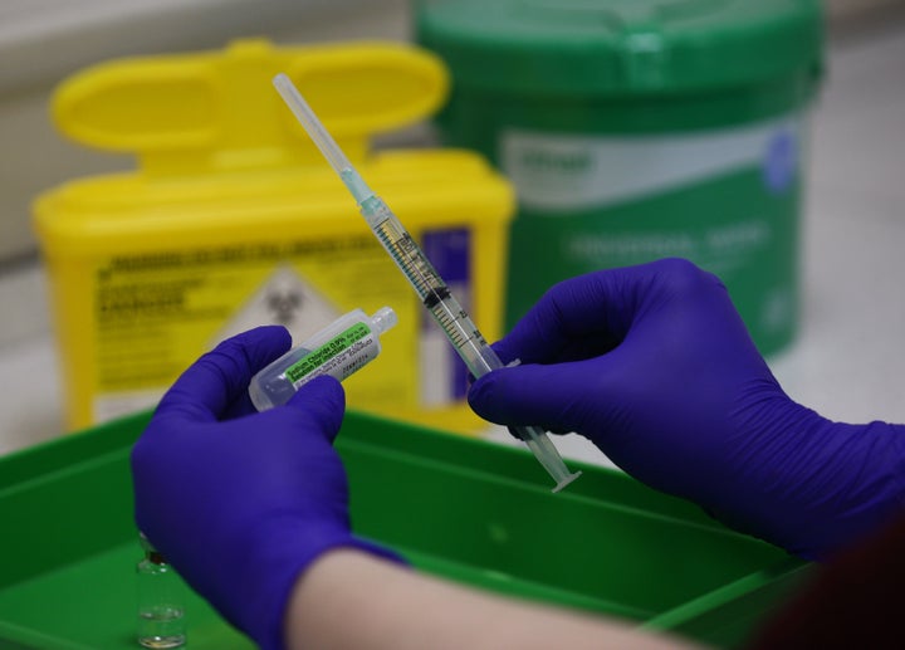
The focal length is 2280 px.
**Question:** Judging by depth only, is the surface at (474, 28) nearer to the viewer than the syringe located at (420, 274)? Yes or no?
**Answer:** No

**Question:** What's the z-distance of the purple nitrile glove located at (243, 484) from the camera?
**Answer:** 651 mm

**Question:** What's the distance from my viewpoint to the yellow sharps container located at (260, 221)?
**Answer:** 907 mm

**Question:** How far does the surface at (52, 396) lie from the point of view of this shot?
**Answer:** 1007 mm

